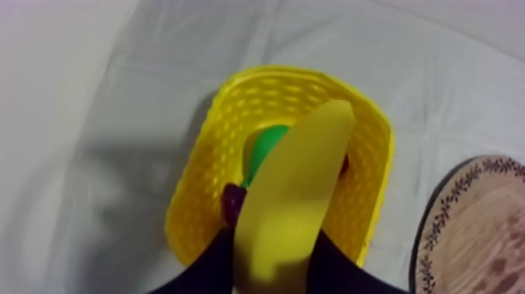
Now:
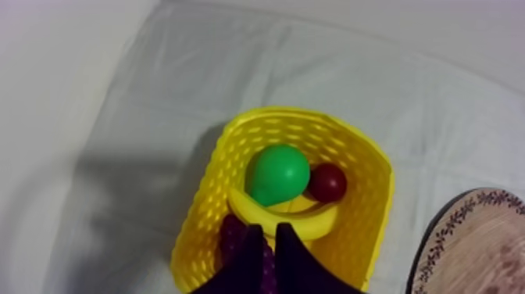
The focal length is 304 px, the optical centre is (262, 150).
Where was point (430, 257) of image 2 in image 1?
[435, 225]
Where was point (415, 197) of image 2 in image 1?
[418, 162]
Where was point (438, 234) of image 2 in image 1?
[443, 201]
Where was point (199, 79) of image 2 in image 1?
[197, 46]
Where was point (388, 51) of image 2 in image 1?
[389, 16]
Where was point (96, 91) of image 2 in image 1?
[95, 63]
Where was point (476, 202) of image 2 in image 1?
[481, 170]
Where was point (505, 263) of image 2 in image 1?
[512, 235]
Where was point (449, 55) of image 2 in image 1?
[452, 21]
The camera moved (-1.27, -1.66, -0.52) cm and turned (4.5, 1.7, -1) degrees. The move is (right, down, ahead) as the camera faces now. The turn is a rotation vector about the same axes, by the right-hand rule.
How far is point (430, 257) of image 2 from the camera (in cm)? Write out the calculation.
In image 1: (435, 225)
Lens distortion: too large to triangulate
Estimated depth: about 35.5 cm
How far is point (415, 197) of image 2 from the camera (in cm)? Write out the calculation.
In image 1: (418, 162)
Lens distortion: too large to triangulate
Estimated depth: about 39.4 cm
